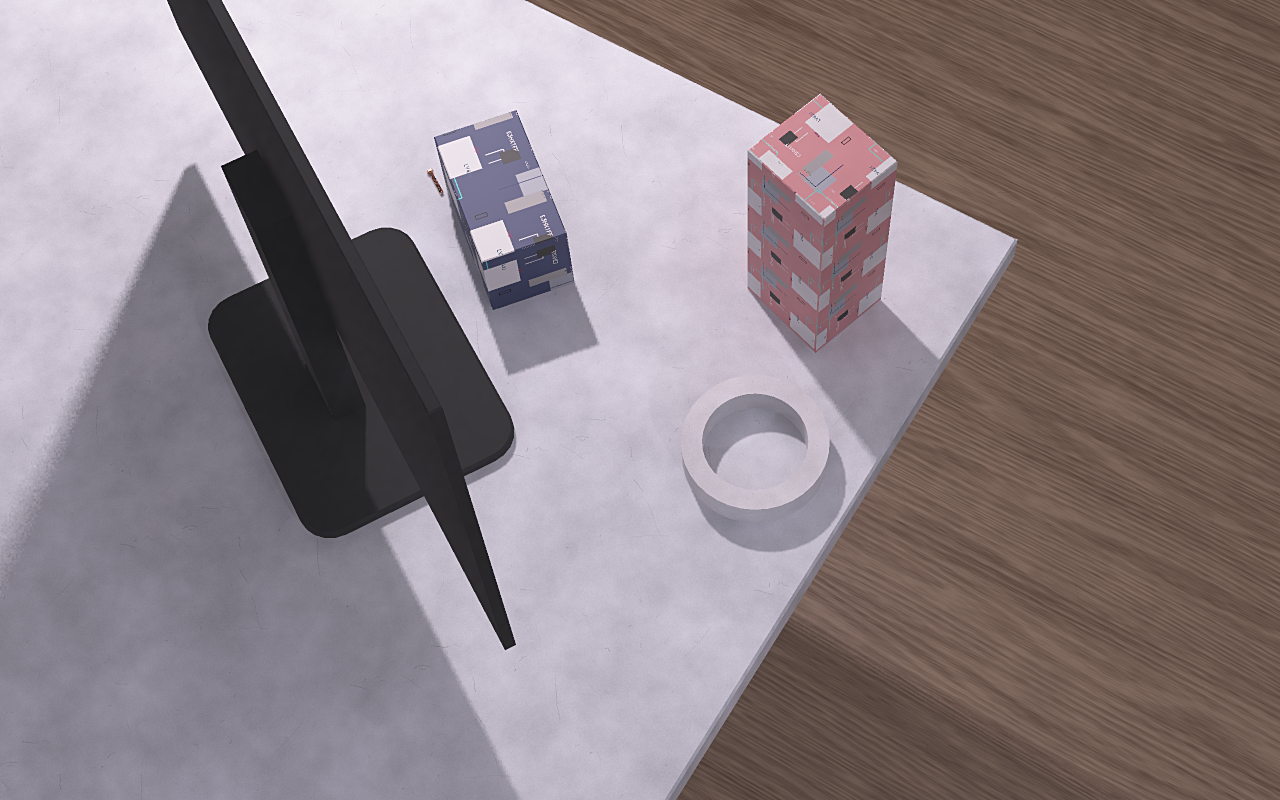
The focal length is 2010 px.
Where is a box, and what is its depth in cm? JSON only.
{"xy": [505, 209], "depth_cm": 147.5}
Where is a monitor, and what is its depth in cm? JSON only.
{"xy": [323, 295], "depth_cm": 135.5}
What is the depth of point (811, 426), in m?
1.441
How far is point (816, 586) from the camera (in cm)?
218.9
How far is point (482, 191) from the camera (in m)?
1.483
